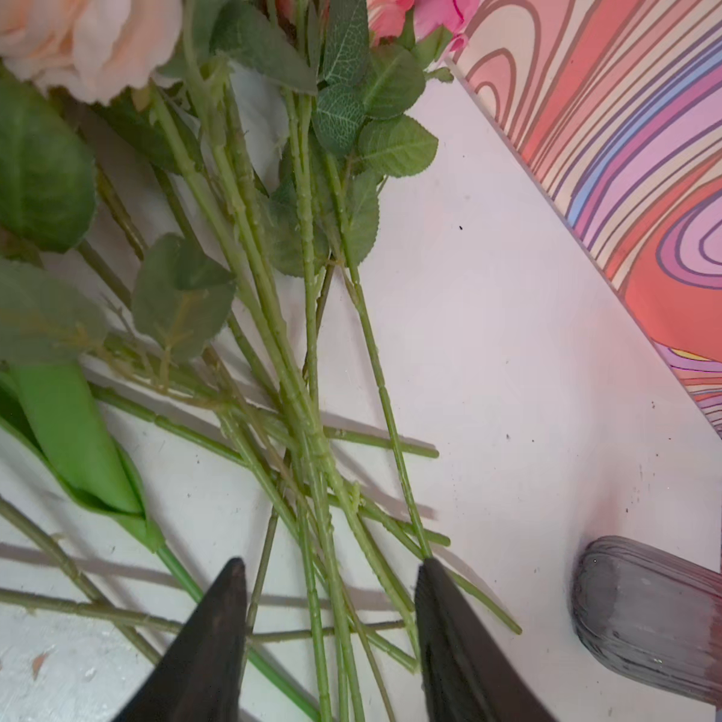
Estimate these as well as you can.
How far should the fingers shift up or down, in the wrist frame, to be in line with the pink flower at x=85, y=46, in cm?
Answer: up: 10.6
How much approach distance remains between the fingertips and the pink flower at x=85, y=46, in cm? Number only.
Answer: 6.0
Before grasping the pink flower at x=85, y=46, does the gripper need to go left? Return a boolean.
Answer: True
